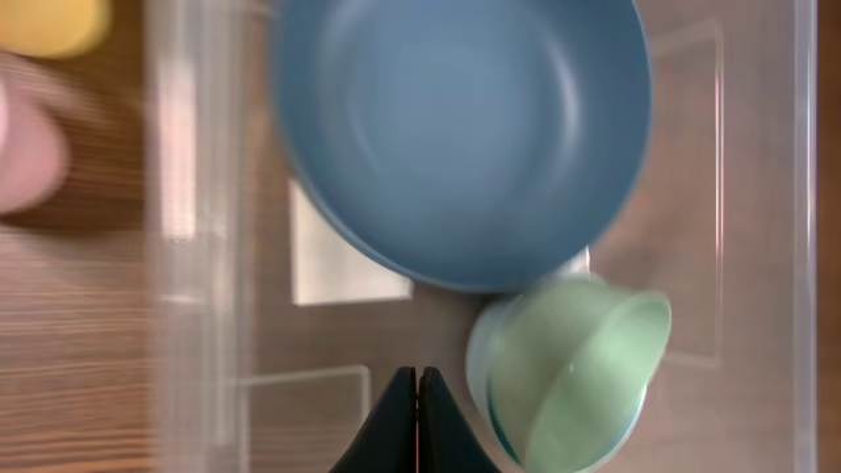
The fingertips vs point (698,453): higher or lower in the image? Higher.
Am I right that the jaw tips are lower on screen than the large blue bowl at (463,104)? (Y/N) Y.
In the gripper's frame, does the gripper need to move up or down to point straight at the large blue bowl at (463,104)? Up.
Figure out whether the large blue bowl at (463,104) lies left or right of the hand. Right.
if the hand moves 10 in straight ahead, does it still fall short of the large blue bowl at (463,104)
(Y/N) N.
